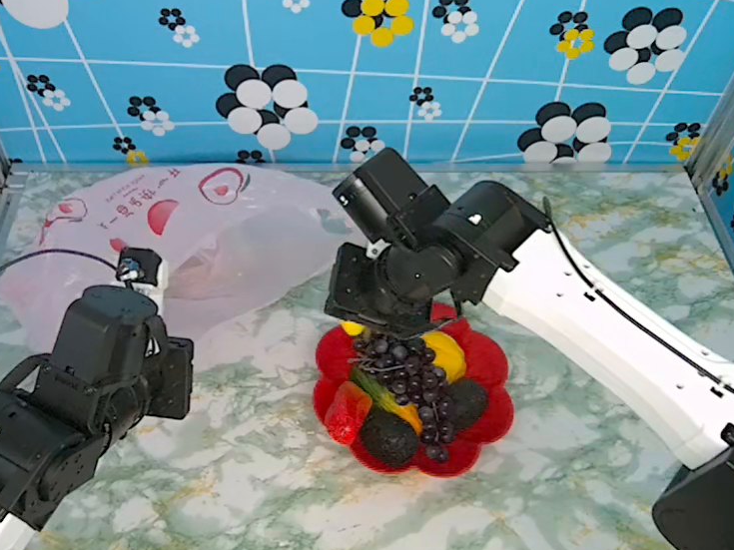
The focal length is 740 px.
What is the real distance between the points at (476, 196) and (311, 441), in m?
0.489
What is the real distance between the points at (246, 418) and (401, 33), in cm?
59.6
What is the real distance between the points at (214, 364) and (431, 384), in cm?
30.2
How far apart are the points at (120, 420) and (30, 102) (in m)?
0.768
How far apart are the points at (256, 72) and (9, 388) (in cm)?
71.8
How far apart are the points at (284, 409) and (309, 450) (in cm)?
6.5
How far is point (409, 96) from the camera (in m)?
1.172
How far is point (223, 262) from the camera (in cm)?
107.2
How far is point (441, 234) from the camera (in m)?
0.538
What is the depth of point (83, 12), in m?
1.052
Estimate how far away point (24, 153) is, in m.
1.256
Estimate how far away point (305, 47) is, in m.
1.097
